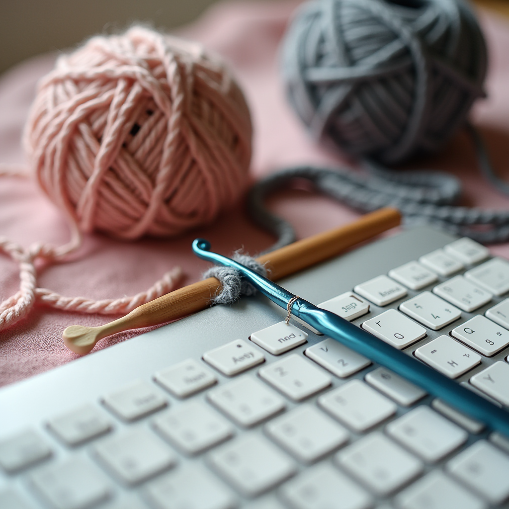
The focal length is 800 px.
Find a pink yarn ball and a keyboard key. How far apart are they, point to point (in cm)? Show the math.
Pink yarn ball: pixel (140, 134), depth ≈ 25.0 cm
Keyboard key: pixel (252, 464), depth ≈ 17.9 cm
Gap in the image plane ≈ 9.1 cm
Depth gap = 25.0 - 17.9 = 7.1 cm
Total distance = √(gap in the image plane² + depth gap²) = √(9.1² + 7.1²) = 11.5 cm
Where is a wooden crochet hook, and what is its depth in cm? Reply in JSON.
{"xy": [212, 286], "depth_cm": 22.6}
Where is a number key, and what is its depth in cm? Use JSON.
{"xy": [296, 377], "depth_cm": 19.9}
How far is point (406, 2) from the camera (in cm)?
33.5
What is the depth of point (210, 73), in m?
0.266
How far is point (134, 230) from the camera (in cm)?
26.8
